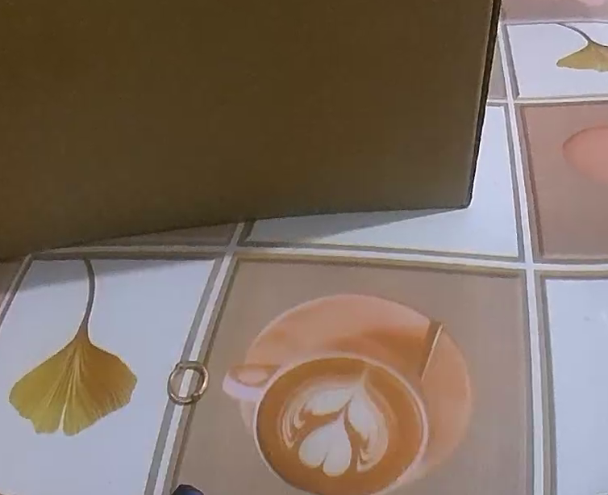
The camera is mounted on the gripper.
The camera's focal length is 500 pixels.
What's the distance between the spot at pixel (523,191) and the spot at pixel (302,345) in inches? Digits only. Answer: 3.6
distance camera the spot at pixel (44,455)
Report lengths in inches. Digits only. Answer: 5.0
Quick check: how far is the spot at pixel (44,455) from the spot at pixel (215,431) in inches? Digits only. Answer: 2.3
which one closer to camera, the spot at pixel (71,175) or the spot at pixel (550,4)? Answer: spot at pixel (71,175)
